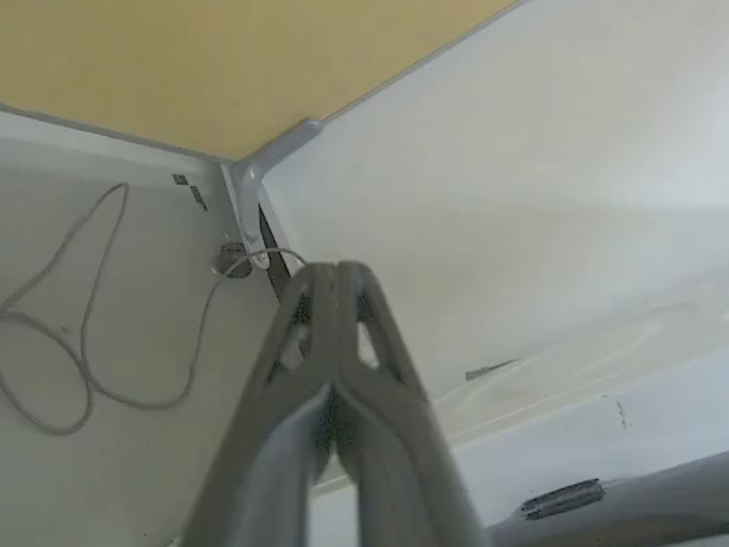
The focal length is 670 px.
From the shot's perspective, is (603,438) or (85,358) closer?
(603,438)

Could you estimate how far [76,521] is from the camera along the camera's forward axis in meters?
0.718

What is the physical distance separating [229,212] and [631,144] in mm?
719

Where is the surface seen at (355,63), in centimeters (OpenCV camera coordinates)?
(-1.3, -30.6, 95.5)

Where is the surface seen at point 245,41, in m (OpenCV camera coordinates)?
(-0.148, -0.289, 0.813)

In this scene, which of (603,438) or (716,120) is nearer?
(603,438)

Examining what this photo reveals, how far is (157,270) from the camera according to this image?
39.88 inches

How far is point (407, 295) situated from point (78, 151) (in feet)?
1.936

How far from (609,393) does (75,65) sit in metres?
0.659

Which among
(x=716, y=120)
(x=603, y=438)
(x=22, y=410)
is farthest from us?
(x=716, y=120)

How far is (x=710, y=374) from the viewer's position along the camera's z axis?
20.10 inches

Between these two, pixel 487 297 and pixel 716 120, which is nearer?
pixel 716 120

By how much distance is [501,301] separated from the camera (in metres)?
1.112

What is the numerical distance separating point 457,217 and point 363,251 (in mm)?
185

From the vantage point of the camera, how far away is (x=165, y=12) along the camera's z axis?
27.83 inches

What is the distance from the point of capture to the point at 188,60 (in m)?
0.808

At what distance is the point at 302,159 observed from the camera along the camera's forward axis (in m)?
1.283

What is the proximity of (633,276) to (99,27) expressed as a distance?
805 mm

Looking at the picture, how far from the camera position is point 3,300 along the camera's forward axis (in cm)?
76.4

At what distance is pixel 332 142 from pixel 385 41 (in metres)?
0.353

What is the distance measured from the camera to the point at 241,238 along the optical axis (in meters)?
1.260

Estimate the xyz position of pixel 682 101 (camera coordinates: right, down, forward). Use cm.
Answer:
(46.6, -25.3, 97.3)

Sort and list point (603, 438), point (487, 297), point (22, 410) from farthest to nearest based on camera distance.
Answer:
point (487, 297)
point (22, 410)
point (603, 438)
